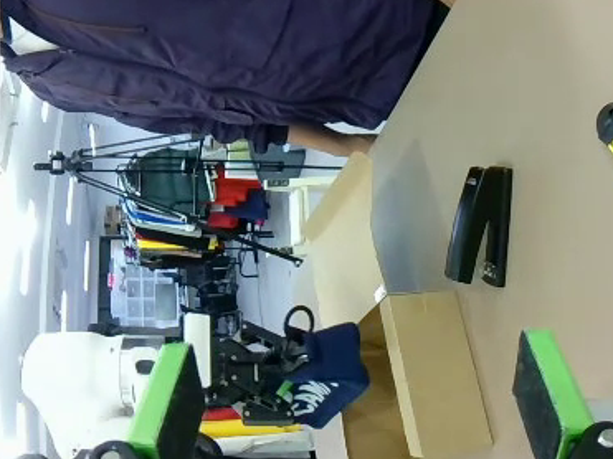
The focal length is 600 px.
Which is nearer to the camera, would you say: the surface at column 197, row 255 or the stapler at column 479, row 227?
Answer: Closer: the stapler at column 479, row 227
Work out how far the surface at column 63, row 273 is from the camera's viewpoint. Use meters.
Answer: It's 5.708m away.
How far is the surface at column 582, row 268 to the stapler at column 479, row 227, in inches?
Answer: ~4.7in
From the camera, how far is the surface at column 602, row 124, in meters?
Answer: Somewhere near 0.407m.
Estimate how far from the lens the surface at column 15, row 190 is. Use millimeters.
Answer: 4823mm from the camera.
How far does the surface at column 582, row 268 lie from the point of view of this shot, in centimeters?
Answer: The surface at column 582, row 268 sits about 45.7cm away.
